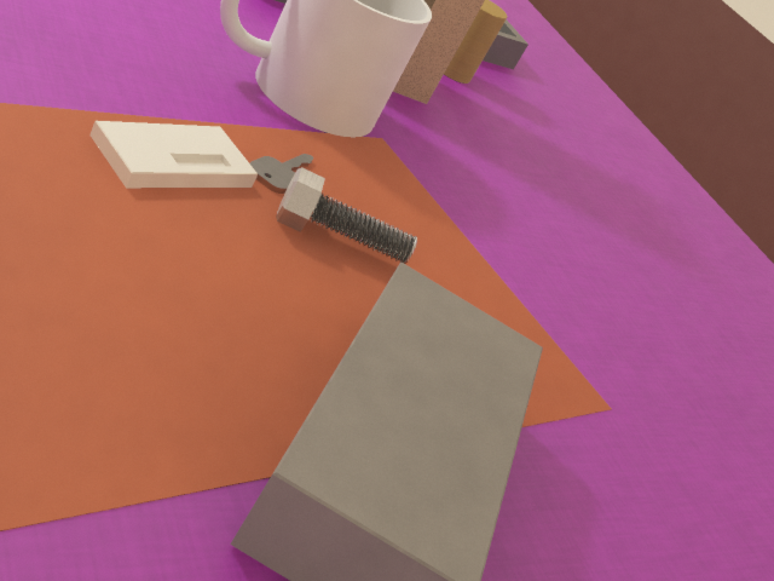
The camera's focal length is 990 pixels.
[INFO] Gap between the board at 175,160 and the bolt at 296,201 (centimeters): 1.6
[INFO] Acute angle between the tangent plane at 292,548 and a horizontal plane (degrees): 90
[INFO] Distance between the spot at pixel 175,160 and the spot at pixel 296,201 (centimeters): 6.1
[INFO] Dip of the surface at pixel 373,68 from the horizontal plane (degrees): 90
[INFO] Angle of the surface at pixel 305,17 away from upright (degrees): 0
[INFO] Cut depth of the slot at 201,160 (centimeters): 0.3
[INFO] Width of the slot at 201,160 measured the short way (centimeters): 1.0
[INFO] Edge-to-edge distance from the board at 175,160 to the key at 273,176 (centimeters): 0.5
